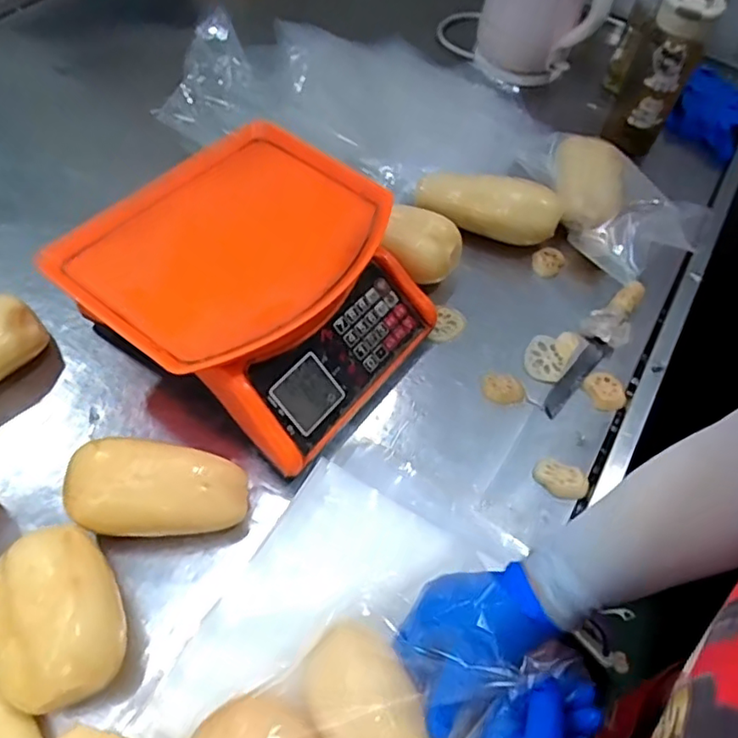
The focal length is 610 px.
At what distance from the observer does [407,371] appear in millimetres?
629

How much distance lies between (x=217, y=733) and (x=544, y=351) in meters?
0.46

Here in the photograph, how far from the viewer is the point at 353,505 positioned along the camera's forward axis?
0.53m

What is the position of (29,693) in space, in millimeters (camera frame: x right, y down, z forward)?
(-227, 217, 404)

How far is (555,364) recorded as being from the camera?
25.15 inches

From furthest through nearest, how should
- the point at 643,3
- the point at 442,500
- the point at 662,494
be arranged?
the point at 643,3 > the point at 442,500 > the point at 662,494

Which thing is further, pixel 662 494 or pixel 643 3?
pixel 643 3

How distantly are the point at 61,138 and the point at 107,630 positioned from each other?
745mm

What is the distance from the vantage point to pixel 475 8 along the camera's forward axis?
1058 mm

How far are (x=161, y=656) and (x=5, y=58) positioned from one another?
0.97 meters

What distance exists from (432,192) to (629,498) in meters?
0.44

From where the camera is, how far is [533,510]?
554mm

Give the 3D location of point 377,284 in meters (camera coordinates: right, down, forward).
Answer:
(0.008, -0.085, 0.608)

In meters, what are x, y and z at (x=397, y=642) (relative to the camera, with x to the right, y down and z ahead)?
(0.020, 0.195, 0.431)

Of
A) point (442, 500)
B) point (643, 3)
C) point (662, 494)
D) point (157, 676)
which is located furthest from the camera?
point (643, 3)

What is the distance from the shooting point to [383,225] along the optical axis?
58.8 cm

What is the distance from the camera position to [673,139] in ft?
2.90

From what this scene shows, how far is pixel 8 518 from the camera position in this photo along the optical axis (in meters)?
0.52

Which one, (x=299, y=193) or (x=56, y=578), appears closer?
(x=56, y=578)

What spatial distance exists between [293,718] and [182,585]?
16.5cm

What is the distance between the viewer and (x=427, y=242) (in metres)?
0.65

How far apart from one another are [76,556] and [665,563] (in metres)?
0.41
